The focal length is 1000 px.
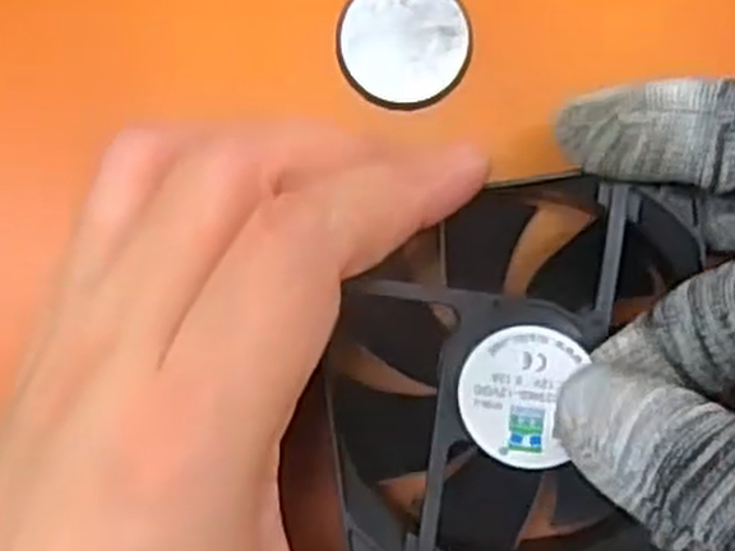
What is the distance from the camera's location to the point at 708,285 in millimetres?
180

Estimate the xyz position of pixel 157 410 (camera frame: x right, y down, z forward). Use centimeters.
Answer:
(-3.5, 2.3, 16.7)

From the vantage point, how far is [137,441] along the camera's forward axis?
16.7 cm

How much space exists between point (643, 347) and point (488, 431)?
0.035 metres

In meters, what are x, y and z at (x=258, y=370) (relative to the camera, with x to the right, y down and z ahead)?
(-0.018, 0.016, 0.167)

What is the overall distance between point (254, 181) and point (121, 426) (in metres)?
0.049

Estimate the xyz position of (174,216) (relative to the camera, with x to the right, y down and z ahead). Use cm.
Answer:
(-3.5, -1.0, 18.2)

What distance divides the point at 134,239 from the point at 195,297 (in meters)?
0.020

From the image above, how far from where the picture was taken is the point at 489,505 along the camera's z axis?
0.223m

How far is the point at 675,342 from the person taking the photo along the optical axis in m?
0.180

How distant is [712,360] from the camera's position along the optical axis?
7.04 inches

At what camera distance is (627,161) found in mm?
191

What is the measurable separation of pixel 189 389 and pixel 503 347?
0.062m

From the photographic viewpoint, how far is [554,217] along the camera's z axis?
0.746 ft

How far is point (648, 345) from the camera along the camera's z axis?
183mm

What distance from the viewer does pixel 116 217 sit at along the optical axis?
0.187m

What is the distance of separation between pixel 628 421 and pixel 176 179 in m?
0.092
